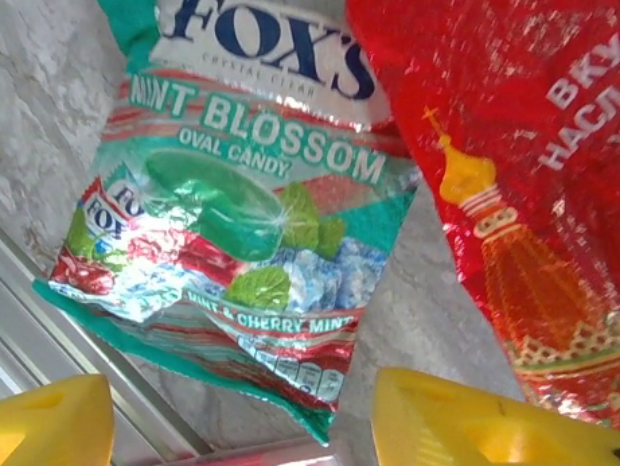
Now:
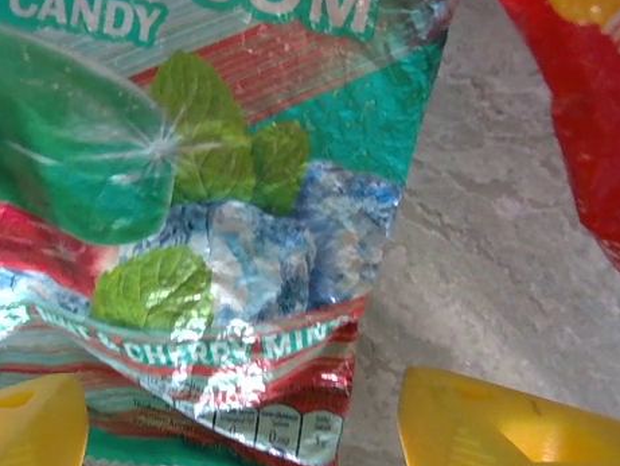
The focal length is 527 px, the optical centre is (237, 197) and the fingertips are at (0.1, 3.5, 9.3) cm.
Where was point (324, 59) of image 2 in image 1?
[356, 193]
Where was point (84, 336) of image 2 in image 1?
[213, 309]
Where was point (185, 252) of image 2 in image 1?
[280, 270]
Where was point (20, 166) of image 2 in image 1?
[213, 220]
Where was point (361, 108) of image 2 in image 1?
[371, 216]
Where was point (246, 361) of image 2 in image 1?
[299, 332]
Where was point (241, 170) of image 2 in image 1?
[312, 236]
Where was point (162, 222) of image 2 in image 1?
[273, 254]
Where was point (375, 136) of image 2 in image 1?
[376, 230]
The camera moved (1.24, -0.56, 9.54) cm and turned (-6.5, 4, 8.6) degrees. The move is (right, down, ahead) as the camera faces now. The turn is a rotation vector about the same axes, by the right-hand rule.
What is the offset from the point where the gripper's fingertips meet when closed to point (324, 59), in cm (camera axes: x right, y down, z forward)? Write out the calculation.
Match in image 1: (356, 193)
Lens distortion: small
With the camera's turn undone = (356, 193) rotated by (6.5, -4, -8.6) degrees = (312, 119)
Shift in y = 119 - 59 = 60 px
Pixels from centre = 119 - 197 = -78 px
Depth = (focal length * move down - pixels from centre * move ahead) / shift = (527 * (-0.56) - (-78) * 9.54) / 60 = (-295.12 - (-744.12)) / 60 = 449 / 60 = 7.5 cm
Right of the camera = (x - centre x) * depth / focal length = (324 - 237) * 7.5 / 527 = 1.2 cm
Down from the camera = (y - centre y) * depth / focal length = (59 - 197) * 7.5 / 527 = -2.0 cm
From the fingertips = (right, down, depth) - fingertips = (1.2, -2.0, 7.5) - (0.1, 3.5, 9.3) = (1.1, -5.5, -1.8) cm
Is that point where the fingertips would close? no
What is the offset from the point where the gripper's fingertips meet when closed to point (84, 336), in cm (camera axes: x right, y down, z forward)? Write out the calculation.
Match in image 1: (213, 309)
Lens distortion: small
With the camera's turn undone = (213, 309) rotated by (6.5, -4, -8.6) degrees = (189, 253)
Shift in x = 189 - 84 = 105 px
Pixels from centre = 189 - 237 = -48 px
Depth = (focal length * move right - pixels from centre * move ahead) / shift = (527 * 1.24 - (-48) * 9.54) / 105 = (653.48 - (-457.92)) / 105 = 1111.4 / 105 = 10.6 cm
Right of the camera = (x - centre x) * depth / focal length = (84 - 237) * 10.6 / 527 = -3.1 cm
Down from the camera = (y - centre y) * depth / focal length = (336 - 197) * 10.6 / 527 = 2.8 cm
From the fingertips = (right, down, depth) - fingertips = (-3.1, 2.8, 10.6) - (0.1, 3.5, 9.3) = (-3.2, -0.7, 1.3) cm
Is that point where the fingertips would close? maybe
